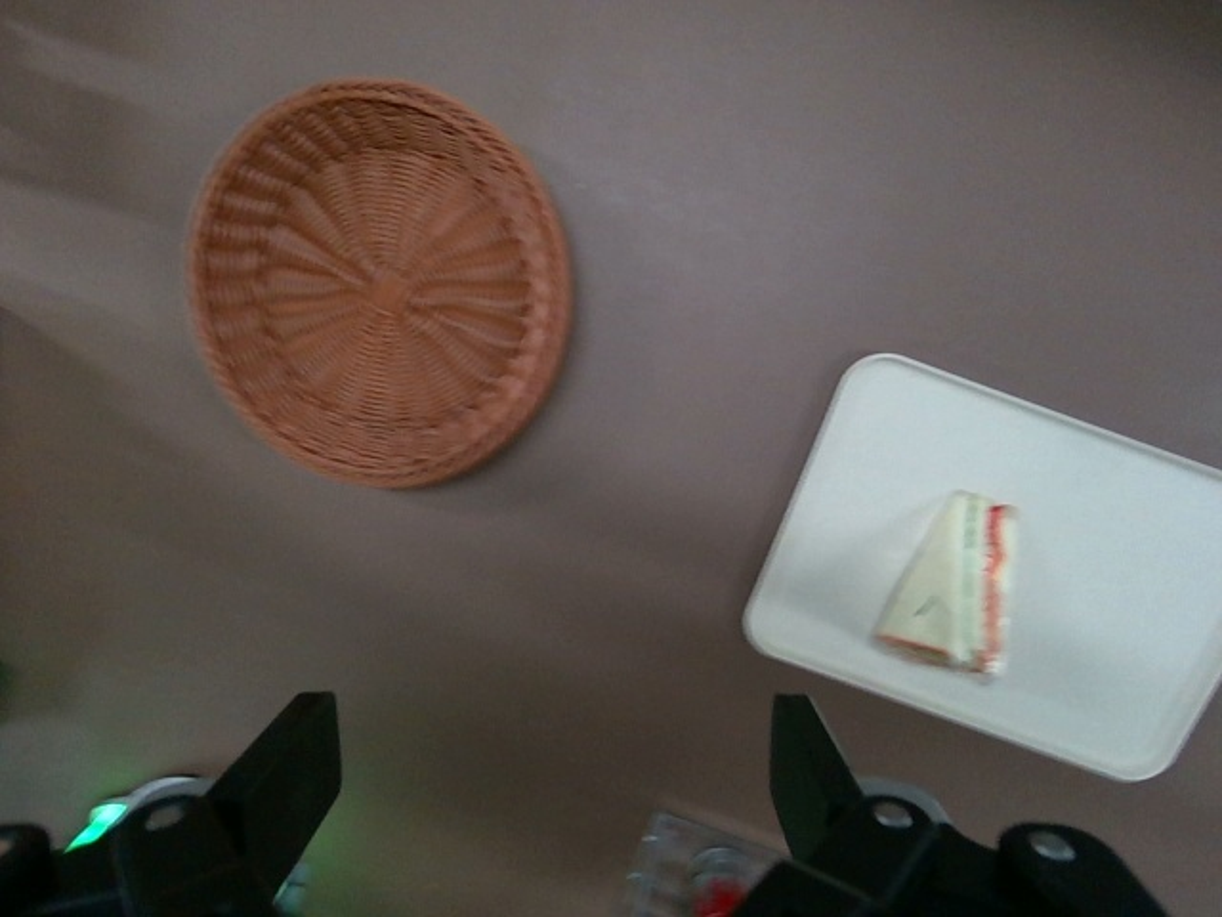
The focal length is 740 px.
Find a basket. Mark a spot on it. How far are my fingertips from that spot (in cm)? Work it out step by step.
Where the fingertips would meet: pixel (561, 705), depth: about 16.3 cm
Basket: pixel (384, 297), depth: about 58.2 cm
Ahead = object depth - fingertip depth = 58.2 - 16.3 = 41.9 cm
Right of the fingertips: about -17.0 cm
Down from the fingertips: about -18.7 cm
Straight-line distance = sqrt(ahead^2 + right^2 + down^2) = sqrt(41.9^2 + (-17.0)^2 + (-18.7)^2) = 48.9 cm
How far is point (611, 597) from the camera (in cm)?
63.0
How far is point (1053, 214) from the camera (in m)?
0.546
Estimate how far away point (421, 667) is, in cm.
65.7
